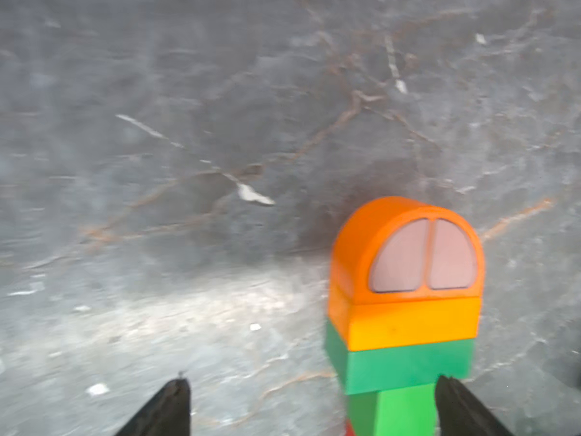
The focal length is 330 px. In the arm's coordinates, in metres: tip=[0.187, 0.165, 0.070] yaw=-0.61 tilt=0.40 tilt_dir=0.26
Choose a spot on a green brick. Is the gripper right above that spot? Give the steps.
Green brick: pixel (390, 416)
Where the gripper would land: (281, 299)
Offset right in the picture ≈ 0.045 m
Offset up in the picture ≈ -0.043 m
Picture right, in the arm's axes = (cos(yaw), sin(yaw)) = (cos(-0.61), sin(-0.61)) = (0.820, -0.573)
Picture up, in the arm's axes = (-sin(yaw), cos(yaw)) = (0.573, 0.820)
Move = offset right × picture right + offset up × picture up = 0.045 × (0.820, -0.573) + (-0.043) × (0.573, 0.820) = (0.012, -0.061) m
New position = tip + move = (0.187, 0.165) + (0.012, -0.061) = (0.199, 0.104) m
Length of the move = √(0.012² + (-0.061)²) = 0.062 m
Lined up (within 0.02 m)? 0.062 ≥ 0.02, so no
